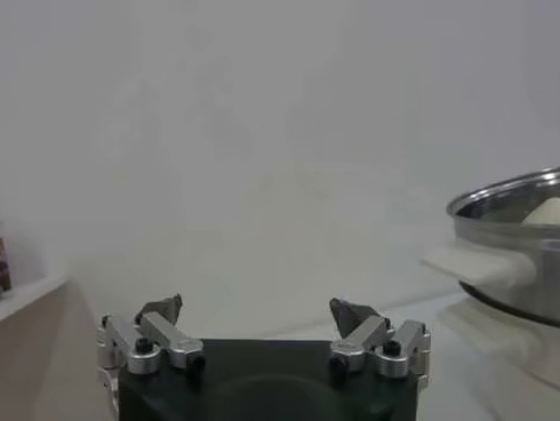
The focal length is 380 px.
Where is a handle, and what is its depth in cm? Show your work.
Pixel: (481, 264)
Edges: (430, 254), (534, 277)
Apparent span = sqrt((534 - 430)**2 + (277 - 254)**2) = 107 px
Real span ~ 8.3 cm
Distance = focal length * real span / apparent span = 380 * 8.3 / 107 = 29.5 cm
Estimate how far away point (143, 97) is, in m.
0.672
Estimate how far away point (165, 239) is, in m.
0.703
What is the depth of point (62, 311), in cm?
72.8
